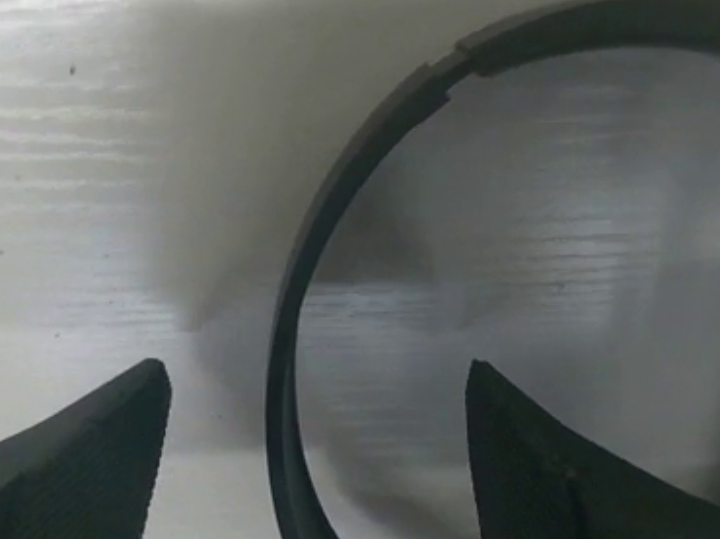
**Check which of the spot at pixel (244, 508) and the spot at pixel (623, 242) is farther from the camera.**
The spot at pixel (244, 508) sits farther back.

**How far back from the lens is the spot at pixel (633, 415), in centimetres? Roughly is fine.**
17 cm.

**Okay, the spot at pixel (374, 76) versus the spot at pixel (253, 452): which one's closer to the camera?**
The spot at pixel (374, 76) is nearer.

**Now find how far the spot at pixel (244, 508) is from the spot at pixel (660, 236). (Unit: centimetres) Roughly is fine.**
Straight line: 11 cm.

